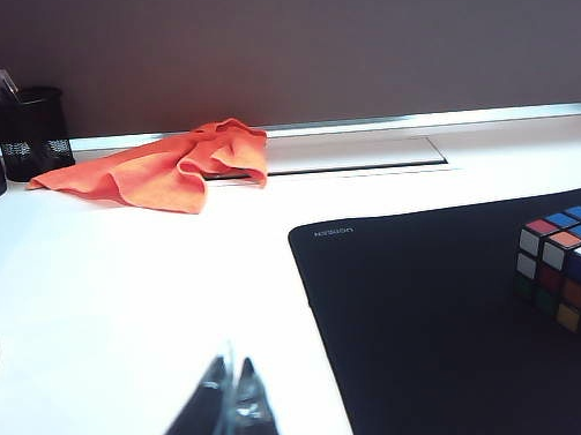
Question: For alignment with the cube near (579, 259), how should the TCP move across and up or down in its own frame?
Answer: right: 0.192 m, down: 0.129 m

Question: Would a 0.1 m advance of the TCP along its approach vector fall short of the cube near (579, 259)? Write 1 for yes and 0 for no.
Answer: 1

